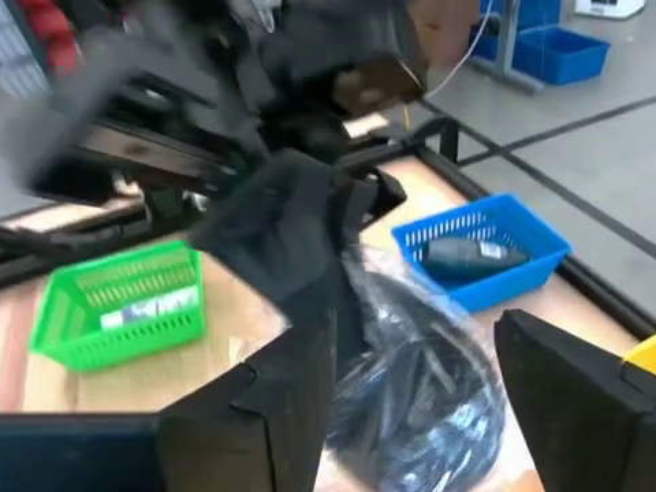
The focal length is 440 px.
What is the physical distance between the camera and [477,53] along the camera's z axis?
3187mm

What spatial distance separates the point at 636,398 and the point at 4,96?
4.405 metres

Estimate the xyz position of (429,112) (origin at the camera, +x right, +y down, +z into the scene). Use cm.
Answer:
(63.7, -82.6, 270.4)

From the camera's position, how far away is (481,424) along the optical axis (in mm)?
149

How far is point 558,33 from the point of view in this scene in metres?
2.922

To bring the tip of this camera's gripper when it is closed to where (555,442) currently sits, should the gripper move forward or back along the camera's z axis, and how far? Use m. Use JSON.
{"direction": "back", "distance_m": 0.033}

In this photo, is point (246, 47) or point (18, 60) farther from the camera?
point (18, 60)

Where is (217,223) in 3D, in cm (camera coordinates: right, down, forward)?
(-4.0, -0.8, 16.8)

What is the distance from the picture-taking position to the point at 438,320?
16.4cm

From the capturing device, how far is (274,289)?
16.9 centimetres

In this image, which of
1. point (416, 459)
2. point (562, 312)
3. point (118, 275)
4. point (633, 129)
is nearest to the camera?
point (416, 459)

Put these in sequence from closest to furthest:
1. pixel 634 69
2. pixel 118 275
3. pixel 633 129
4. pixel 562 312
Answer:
pixel 562 312
pixel 118 275
pixel 633 129
pixel 634 69

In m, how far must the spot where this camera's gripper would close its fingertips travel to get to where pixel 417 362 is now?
0.056

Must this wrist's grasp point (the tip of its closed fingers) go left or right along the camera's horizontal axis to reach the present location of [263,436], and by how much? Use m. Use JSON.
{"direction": "left", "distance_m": 0.030}

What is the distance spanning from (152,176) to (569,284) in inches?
17.16

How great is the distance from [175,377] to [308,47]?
35.7 centimetres

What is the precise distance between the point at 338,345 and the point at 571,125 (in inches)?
106.32

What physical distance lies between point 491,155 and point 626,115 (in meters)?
0.908

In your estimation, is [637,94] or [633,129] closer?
[633,129]

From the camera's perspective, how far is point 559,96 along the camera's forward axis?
8.714 ft

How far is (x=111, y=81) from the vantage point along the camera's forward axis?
0.397ft

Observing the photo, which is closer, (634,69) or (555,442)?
(555,442)

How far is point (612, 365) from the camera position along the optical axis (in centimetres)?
6.8

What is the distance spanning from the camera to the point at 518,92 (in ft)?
9.128

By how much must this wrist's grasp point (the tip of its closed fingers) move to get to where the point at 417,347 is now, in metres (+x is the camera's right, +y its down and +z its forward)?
(0.011, 0.018, 0.051)

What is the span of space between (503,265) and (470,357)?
32.3 centimetres

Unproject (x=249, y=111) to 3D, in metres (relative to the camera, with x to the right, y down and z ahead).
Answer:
(-0.029, -0.051, 0.173)
